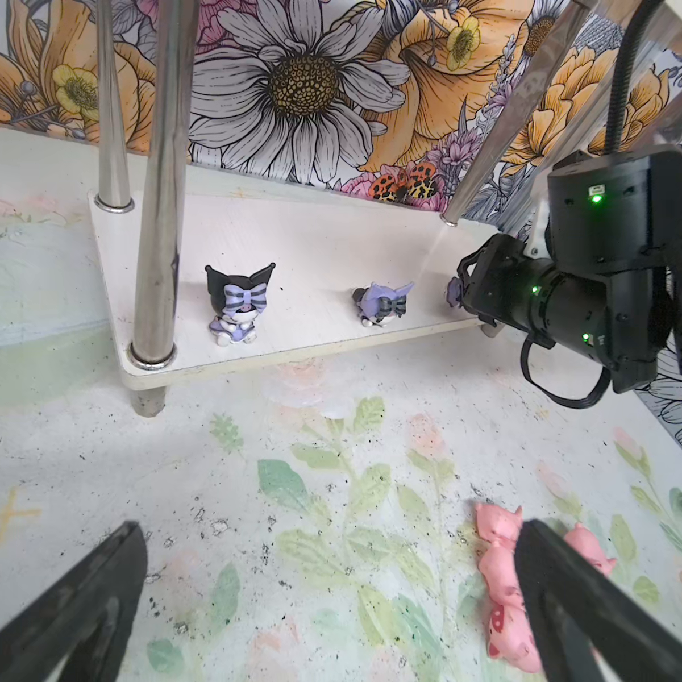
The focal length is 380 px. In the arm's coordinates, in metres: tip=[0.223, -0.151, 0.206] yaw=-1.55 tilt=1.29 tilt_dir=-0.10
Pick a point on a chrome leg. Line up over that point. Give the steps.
Chrome leg: pixel (156, 206)
Where the gripper would land: (205, 667)
Gap right in the picture ≈ -0.081 m
Gap up in the picture ≈ 0.134 m
Picture right, in the arm's axes = (cos(yaw), sin(yaw)) = (cos(-1.55), sin(-1.55)) = (0.021, -1.000)
Picture up, in the arm's axes = (-sin(yaw), cos(yaw)) = (1.000, 0.021)
Move = gap right × picture right + gap up × picture up = -0.081 × (0.021, -1.000) + 0.134 × (1.000, 0.021) = (0.132, 0.084) m
New position = tip + move = (0.223, -0.151) + (0.132, 0.084) = (0.355, -0.067) m
Length of the move = √(0.132² + 0.084²) = 0.156 m
Lined up before the move (within 0.02 m)? 0.156 ≥ 0.02, so no
